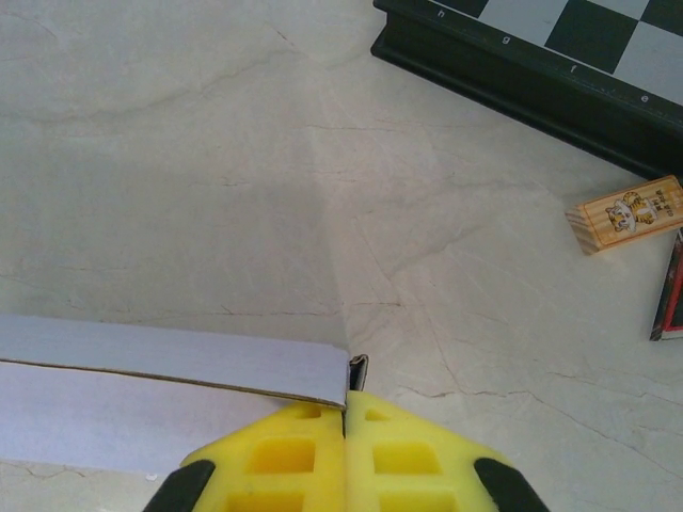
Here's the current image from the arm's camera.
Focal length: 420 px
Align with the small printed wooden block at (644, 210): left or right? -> right
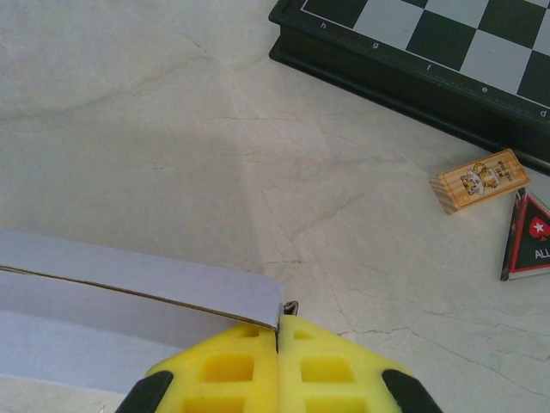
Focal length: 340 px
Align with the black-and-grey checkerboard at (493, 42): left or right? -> right
